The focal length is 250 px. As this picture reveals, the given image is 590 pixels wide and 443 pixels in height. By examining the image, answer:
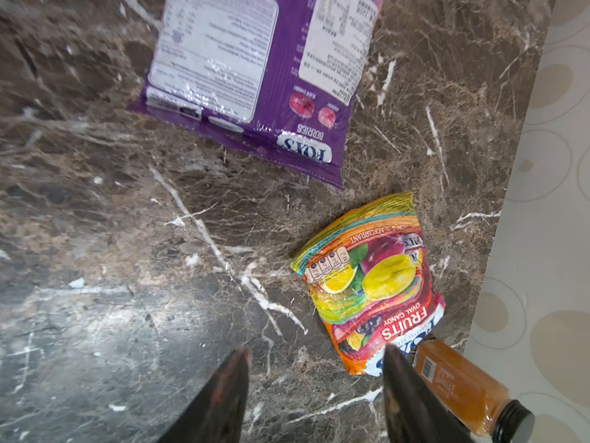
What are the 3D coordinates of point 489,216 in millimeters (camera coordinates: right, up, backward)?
(254, 6, -303)

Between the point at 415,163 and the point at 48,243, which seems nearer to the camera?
the point at 48,243

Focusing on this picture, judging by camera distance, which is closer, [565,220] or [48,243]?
[48,243]

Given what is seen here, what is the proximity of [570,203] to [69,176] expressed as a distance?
0.518 metres

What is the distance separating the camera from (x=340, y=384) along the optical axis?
25.3 centimetres

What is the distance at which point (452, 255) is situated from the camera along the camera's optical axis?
288mm

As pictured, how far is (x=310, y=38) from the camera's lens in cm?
14.7

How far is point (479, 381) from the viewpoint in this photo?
23.5cm

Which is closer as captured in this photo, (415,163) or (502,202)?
(415,163)

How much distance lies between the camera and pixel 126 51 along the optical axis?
0.145 m

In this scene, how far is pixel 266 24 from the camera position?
137mm

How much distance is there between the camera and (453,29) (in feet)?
0.750

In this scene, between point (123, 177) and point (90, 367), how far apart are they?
0.373 feet

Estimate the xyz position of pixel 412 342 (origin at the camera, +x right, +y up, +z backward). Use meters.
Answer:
(0.108, -0.103, -0.217)

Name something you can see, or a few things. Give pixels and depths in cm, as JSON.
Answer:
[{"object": "purple packet", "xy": [260, 76], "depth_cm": 14.5}, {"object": "black cap", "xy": [515, 424], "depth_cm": 20.0}]

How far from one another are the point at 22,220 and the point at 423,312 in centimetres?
27.6

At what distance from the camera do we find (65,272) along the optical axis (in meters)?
0.154

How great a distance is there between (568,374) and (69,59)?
55.7 cm
